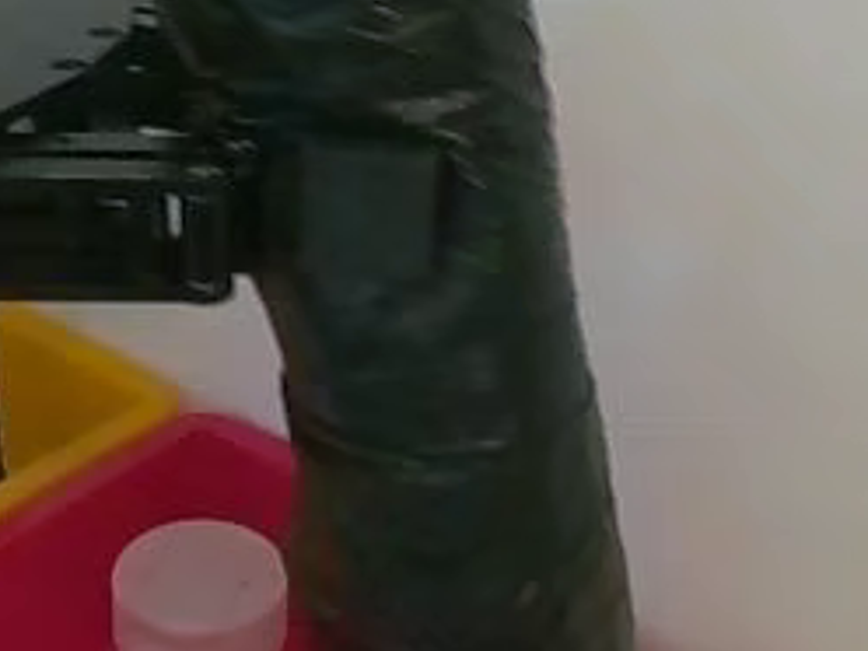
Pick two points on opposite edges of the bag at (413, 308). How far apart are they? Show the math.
Real size ≈ 4.2 cm
Endpoints: (277, 341), (567, 273)
Size in pixels = sqrt((567 - 277)^2 + (341 - 273)^2) = 298 px
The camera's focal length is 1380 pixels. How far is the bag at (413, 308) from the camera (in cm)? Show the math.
Distance from the camera = focal length * real size / size in pixels = 1380 * 4.2 / 298 = 19.4 cm
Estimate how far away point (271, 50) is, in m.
0.173
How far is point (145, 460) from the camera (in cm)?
45.5
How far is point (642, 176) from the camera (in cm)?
35.7
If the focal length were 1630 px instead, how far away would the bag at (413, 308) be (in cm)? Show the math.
Distance from the camera = focal length * real size / size in pixels = 1630 * 4.2 / 298 = 23.0 cm
